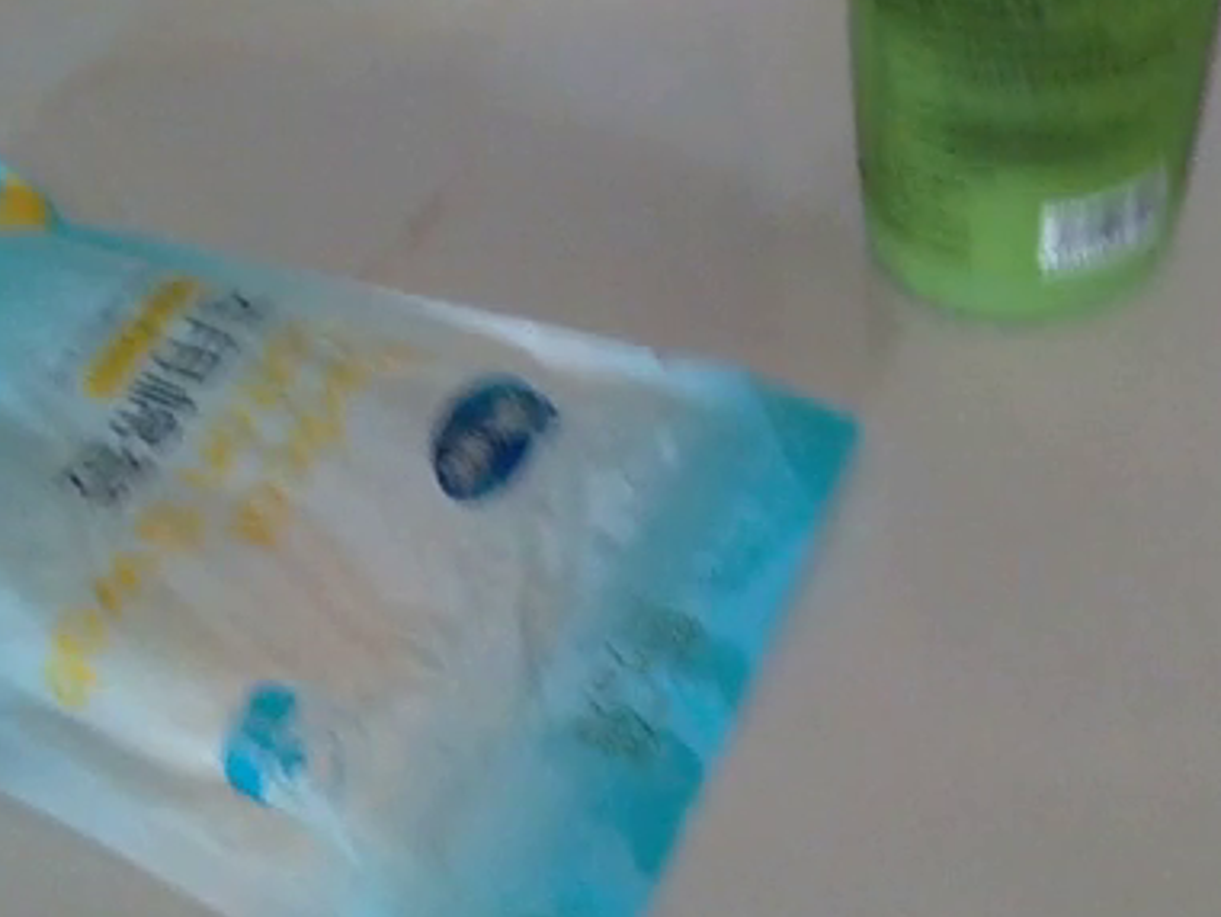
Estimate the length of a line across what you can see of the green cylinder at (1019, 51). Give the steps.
Physical size: about 4.6 cm
Endpoints: (850, 51), (1212, 51)
Size in pixels = 1212 - 850 = 362 px
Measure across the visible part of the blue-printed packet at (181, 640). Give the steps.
Physical size: about 9.0 cm
Endpoints: (89, 834), (351, 284)
Size in pixels = sqrt((351 - 89)^2 + (834 - 284)^2) = 609 px
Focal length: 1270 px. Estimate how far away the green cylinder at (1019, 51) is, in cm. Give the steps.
Depth = focal length * physical size / size in pixels = 1270 * 4.6 / 362 = 16.1 cm
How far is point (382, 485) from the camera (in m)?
0.17
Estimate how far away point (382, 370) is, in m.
0.18
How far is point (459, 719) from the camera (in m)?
0.16
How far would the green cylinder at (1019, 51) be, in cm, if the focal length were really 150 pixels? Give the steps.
Depth = focal length * physical size / size in pixels = 150 * 4.6 / 362 = 1.9 cm
